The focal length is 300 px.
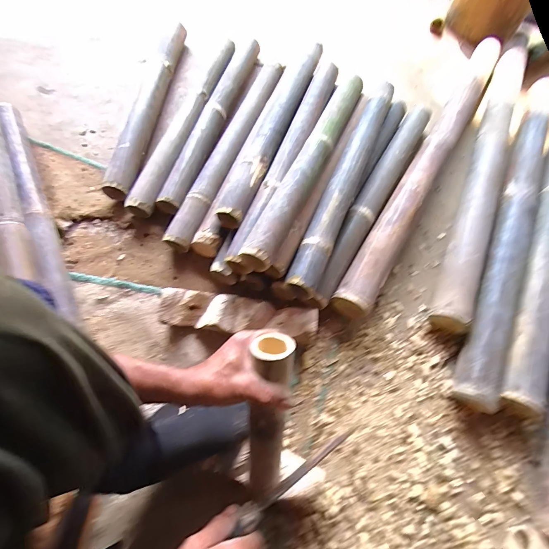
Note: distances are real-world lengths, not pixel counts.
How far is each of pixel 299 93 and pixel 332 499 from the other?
88.4 centimetres

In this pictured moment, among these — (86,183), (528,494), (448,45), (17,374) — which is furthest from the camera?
(448,45)

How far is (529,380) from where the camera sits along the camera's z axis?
54.2 cm

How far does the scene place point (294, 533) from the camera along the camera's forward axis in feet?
1.565

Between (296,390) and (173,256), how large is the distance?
39.5 centimetres

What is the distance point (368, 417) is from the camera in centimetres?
56.6

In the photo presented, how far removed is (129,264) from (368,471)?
623 millimetres

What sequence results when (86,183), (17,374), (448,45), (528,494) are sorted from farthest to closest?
(448,45), (86,183), (528,494), (17,374)

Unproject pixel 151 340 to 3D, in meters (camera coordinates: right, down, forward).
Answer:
(-0.244, 0.131, 0.596)

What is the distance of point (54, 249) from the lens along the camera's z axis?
60.1cm

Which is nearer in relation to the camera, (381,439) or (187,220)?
(381,439)

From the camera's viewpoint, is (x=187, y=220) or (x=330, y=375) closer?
(x=330, y=375)

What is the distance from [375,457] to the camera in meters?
0.539

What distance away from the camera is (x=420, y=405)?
22.65 inches

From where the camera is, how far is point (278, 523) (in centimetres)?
48.2

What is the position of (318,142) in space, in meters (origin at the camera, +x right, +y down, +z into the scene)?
(0.096, -0.288, 0.654)

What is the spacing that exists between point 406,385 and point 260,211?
0.445 metres

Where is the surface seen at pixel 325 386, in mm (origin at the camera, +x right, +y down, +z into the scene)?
(98, 216, 580)

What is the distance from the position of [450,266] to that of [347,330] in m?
0.259

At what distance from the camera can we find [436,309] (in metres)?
0.604

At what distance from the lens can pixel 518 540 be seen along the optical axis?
49.4 centimetres

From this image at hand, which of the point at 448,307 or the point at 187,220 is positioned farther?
the point at 187,220

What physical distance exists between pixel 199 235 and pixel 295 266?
22.1cm
